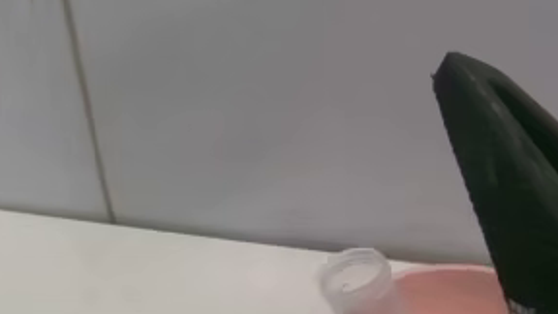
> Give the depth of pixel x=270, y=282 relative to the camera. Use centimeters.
40.6 cm
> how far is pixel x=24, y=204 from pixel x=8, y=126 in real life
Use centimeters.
7.4 cm
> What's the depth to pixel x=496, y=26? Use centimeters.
31.4 cm
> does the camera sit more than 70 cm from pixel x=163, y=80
no
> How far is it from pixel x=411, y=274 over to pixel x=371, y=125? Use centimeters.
8.0 cm
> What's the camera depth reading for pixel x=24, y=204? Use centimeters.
43.7 cm
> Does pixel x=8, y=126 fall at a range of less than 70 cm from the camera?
yes
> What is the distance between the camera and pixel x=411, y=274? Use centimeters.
33.7 cm
